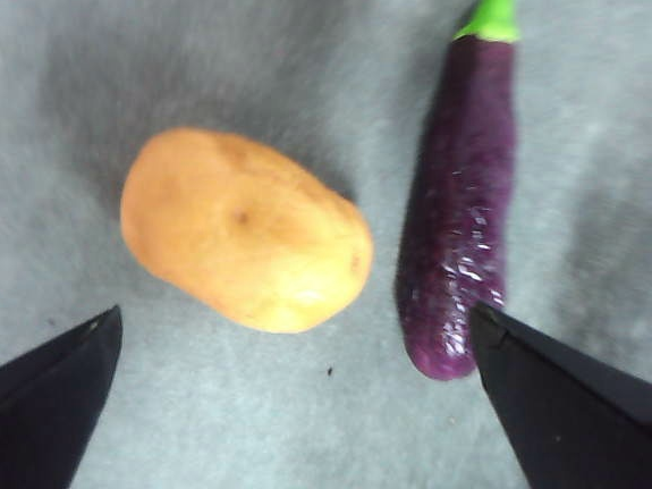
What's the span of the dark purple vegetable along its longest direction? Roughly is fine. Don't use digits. Fifteen centimetres
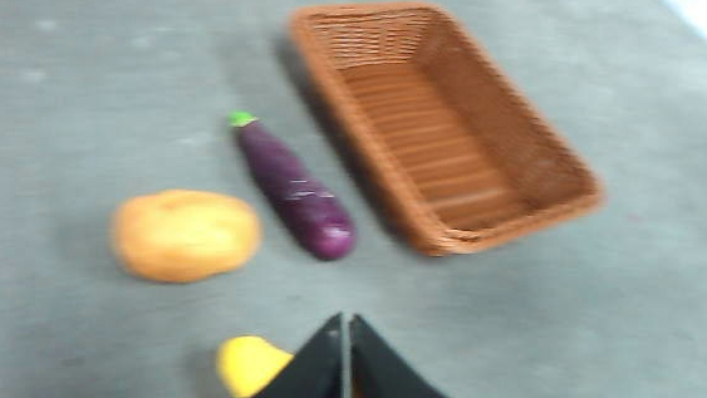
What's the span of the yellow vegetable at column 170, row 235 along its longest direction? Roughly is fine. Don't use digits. Nine centimetres
